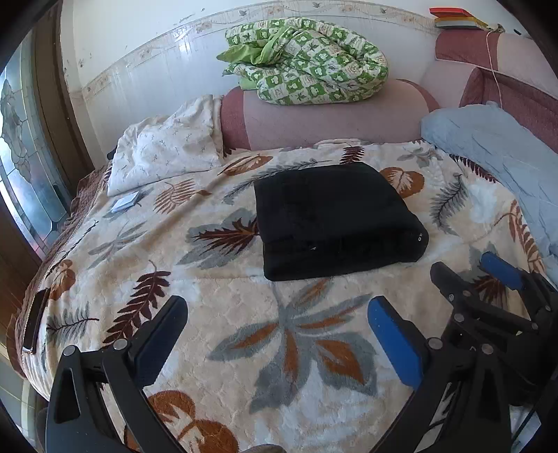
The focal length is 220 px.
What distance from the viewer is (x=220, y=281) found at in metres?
0.25

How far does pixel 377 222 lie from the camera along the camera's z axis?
0.686 ft

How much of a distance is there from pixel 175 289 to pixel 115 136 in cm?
114.1

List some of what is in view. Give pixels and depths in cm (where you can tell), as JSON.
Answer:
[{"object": "black pants", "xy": [335, 220], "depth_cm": 23.5}, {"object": "cream pillow", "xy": [167, 153], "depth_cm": 51.2}, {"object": "green checked quilt", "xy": [307, 63], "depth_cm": 44.5}, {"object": "leaf-patterned blanket", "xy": [244, 314], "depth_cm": 21.3}, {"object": "small blue packet", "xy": [126, 202], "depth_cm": 46.7}, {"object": "dark phone", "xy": [35, 321]}]

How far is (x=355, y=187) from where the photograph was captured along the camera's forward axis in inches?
11.06

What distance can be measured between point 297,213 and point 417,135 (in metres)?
0.61

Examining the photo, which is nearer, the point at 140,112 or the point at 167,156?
the point at 167,156

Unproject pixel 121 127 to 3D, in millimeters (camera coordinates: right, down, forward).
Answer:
(-830, -570, 807)

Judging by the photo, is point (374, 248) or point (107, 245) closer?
point (374, 248)

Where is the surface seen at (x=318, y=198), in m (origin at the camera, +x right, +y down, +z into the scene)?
(0.054, -0.048, 0.281)

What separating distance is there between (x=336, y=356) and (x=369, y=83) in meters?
0.59

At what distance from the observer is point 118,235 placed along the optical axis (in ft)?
1.21

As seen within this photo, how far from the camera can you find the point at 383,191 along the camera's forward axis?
0.876ft

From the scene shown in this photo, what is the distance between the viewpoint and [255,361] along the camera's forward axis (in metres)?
0.17

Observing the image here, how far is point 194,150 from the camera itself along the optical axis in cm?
52.4

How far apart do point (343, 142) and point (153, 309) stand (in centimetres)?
61.4

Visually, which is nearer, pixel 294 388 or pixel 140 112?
pixel 294 388

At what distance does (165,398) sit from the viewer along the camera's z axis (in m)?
0.14
